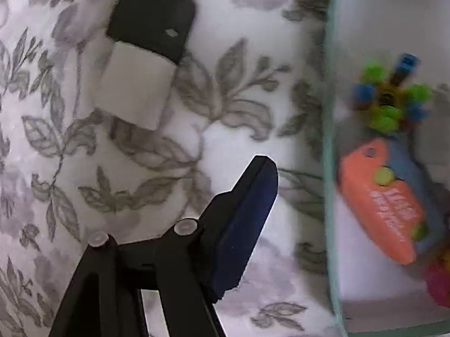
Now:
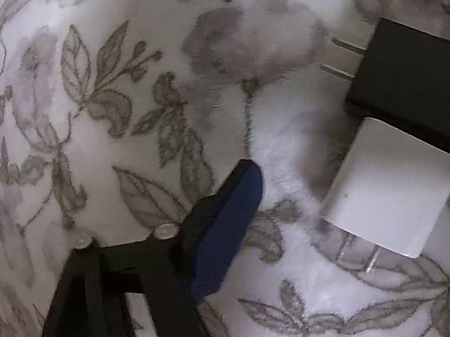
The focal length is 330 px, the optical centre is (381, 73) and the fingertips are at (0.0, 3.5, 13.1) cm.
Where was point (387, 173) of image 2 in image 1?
[124, 73]
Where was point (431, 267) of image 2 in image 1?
[176, 149]
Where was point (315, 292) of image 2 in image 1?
[114, 174]
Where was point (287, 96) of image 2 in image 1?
[96, 47]
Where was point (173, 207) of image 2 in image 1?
[47, 130]
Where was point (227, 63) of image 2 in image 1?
[70, 36]
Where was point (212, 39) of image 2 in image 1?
[64, 25]
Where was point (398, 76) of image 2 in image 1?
[129, 13]
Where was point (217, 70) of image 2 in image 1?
[66, 42]
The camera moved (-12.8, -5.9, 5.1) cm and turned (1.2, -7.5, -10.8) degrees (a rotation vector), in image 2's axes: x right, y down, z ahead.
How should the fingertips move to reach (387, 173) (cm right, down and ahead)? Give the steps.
Match in image 1: (124, 73)
Lens distortion: too large to triangulate
Depth by eye ≈ 11.2 cm
Right of the camera = (x - centre x) · depth / focal length = (387 - 381) · 11.2 / 330 = 0.2 cm
Down from the camera = (y - centre y) · depth / focal length = (173 - 73) · 11.2 / 330 = 3.4 cm
From the fingertips = (right, down, depth) - fingertips = (0.2, 3.4, 11.2) - (0.0, 3.5, 13.1) = (0.2, -0.1, -1.9) cm
Is that point where the fingertips would close? yes
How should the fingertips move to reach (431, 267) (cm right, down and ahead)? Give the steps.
Match in image 1: (176, 149)
Lens distortion: too large to triangulate
Depth by eye ≈ 12.8 cm
Right of the camera ≈ 2.2 cm
Down from the camera ≈ 8.7 cm
From the fingertips = (right, down, depth) - fingertips = (2.2, 8.7, 12.8) - (0.0, 3.5, 13.1) = (2.2, 5.2, -0.3) cm
Is that point where the fingertips would close? no
